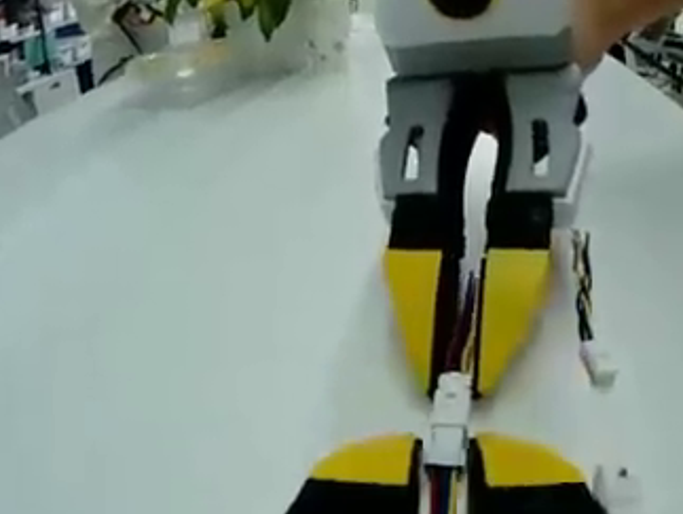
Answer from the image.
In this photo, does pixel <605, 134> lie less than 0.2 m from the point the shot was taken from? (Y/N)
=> N
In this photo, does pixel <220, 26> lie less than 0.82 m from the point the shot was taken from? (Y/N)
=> Y
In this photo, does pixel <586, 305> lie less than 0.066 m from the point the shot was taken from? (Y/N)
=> N
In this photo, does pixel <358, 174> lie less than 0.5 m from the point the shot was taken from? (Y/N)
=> Y
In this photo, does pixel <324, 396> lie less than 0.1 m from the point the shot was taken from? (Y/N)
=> N
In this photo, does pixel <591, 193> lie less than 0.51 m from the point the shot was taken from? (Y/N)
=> Y
